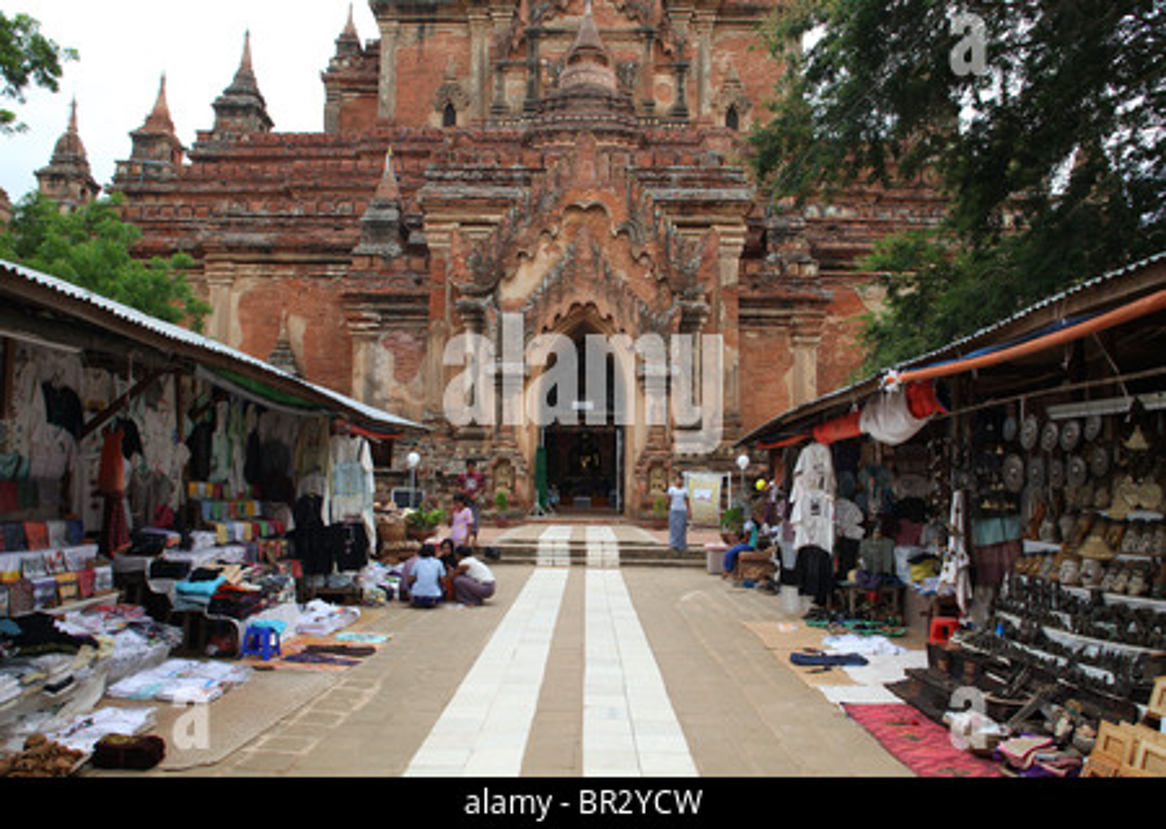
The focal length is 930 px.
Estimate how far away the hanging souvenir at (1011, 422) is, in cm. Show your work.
Edge pixels: (1010, 406), (1010, 442)
Physical size: about 31.5 cm
Size in pixels = 442 - 406 = 36 px
Distance from the camera = focal length * physical size / size in pixels = 930 * 31.5 / 36 = 813.8 cm
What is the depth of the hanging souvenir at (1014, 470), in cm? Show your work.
Edge pixels: (1013, 453), (1013, 492)
Physical size: about 34.4 cm
Size in pixels = 492 - 453 = 39 px
Distance from the camera = focal length * physical size / size in pixels = 930 * 34.4 / 39 = 820.3 cm
